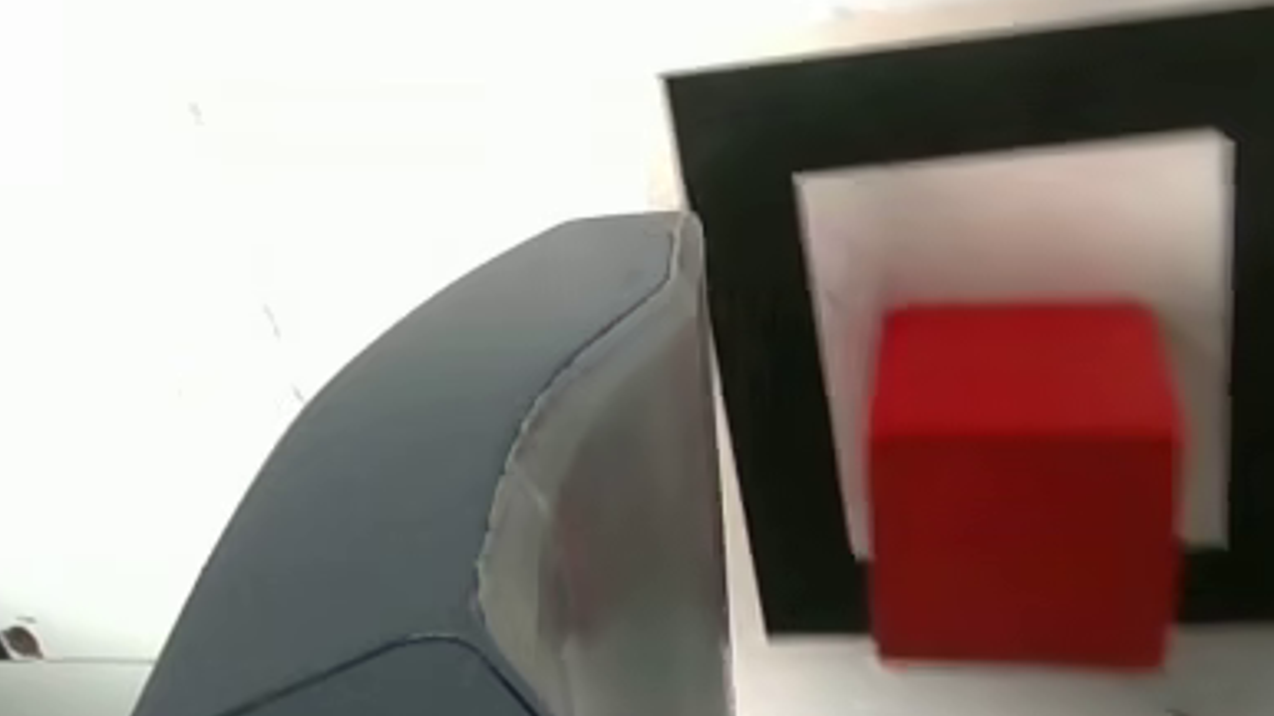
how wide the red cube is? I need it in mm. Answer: 39 mm
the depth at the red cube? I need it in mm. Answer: 168 mm
